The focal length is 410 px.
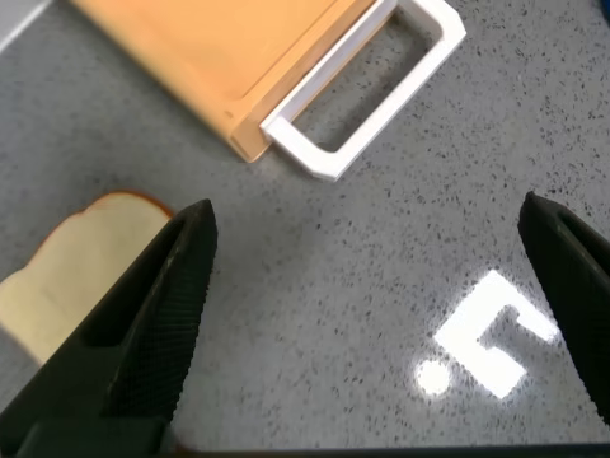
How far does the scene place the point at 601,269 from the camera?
81 millimetres

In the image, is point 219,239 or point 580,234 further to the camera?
point 219,239

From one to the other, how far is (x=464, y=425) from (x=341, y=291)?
13.0 centimetres

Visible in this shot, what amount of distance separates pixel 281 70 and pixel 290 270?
0.138 meters

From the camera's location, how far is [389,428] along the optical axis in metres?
0.289

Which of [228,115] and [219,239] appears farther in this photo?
[219,239]

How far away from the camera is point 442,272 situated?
0.968ft

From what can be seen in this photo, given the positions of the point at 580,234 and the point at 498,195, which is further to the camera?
the point at 498,195

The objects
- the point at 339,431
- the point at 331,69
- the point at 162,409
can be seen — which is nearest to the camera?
the point at 162,409

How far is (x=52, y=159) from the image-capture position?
1.051ft

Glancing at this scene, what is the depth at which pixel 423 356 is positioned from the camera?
0.956ft

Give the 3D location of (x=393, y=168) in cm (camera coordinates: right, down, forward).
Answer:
(6.6, -4.5, 30.3)

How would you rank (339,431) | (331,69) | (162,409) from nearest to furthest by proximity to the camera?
(162,409)
(331,69)
(339,431)

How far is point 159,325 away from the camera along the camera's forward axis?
0.083m

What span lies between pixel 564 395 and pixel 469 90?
236mm

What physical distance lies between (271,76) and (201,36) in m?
0.051

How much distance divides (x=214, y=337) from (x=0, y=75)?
259 mm

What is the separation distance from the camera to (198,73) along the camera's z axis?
0.790ft

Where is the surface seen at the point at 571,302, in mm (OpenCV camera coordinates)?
(59, 16, 87)

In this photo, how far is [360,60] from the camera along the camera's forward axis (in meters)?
0.310

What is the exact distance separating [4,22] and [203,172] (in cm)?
18.7

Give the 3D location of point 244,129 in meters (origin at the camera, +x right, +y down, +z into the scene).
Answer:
(-0.035, -0.058, 0.243)

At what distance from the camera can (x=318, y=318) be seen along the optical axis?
298mm
